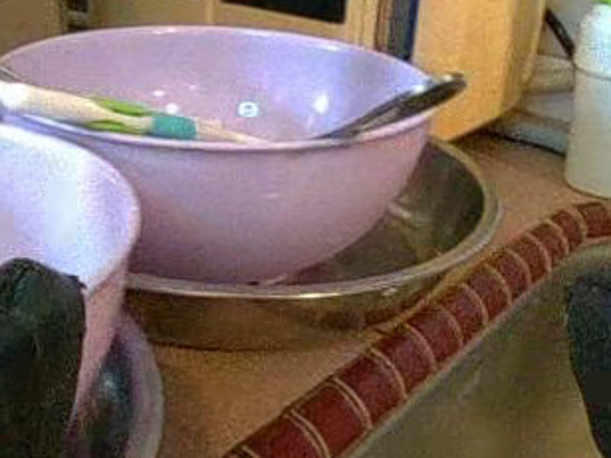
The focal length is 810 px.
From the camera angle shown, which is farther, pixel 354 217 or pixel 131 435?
pixel 354 217

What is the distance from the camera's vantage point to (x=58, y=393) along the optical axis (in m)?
0.086

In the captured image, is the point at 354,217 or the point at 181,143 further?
the point at 354,217

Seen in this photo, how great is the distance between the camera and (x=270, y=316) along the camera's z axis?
0.698 ft

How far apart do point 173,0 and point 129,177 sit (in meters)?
0.215

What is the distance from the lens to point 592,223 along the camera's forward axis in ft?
1.150

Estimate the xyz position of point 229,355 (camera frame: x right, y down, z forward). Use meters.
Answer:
(-0.022, 0.036, 0.227)

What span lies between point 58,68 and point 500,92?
20.6cm

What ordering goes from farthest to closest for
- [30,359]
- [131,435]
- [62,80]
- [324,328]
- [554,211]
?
[554,211], [62,80], [324,328], [131,435], [30,359]

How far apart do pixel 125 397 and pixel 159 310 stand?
5.0cm

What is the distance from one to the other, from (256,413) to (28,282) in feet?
0.427

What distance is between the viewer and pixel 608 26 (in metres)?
0.336

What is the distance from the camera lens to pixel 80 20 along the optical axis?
439 mm

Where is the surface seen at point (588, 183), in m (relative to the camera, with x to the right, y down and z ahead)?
(0.127, -0.021, 0.365)

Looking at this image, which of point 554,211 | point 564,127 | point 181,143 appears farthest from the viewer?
point 564,127

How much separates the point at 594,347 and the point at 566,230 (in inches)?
10.06

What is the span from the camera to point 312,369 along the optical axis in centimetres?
22.8

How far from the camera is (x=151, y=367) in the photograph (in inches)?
6.71

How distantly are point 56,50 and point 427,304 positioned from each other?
160mm

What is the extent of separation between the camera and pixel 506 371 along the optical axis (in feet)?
0.989

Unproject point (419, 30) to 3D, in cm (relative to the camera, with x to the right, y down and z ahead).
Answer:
(4.6, -8.1, 32.7)

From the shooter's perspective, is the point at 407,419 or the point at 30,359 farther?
the point at 407,419

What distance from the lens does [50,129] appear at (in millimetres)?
200
